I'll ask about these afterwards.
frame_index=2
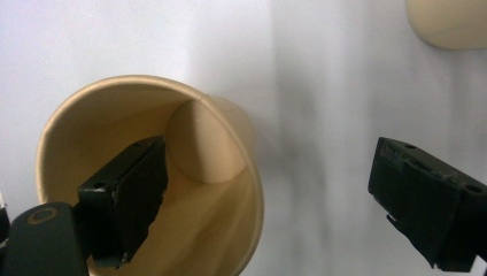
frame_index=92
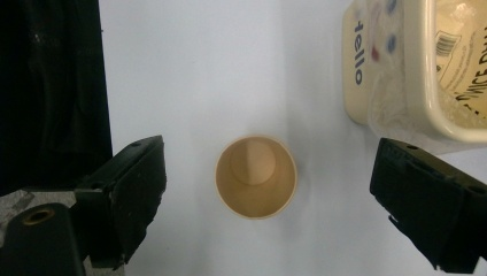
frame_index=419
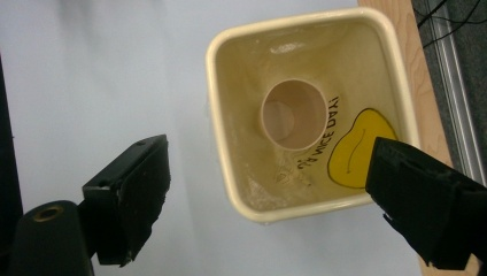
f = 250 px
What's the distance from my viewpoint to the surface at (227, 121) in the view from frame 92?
29.4 cm or so.
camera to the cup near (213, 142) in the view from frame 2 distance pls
Estimated at 15.0 cm.
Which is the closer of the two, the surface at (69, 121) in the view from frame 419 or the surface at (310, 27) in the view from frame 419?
The surface at (310, 27) in the view from frame 419 is closer.
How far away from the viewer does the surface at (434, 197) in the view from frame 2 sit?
6.5 cm.
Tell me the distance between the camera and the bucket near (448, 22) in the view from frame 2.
10.5 cm from the camera.
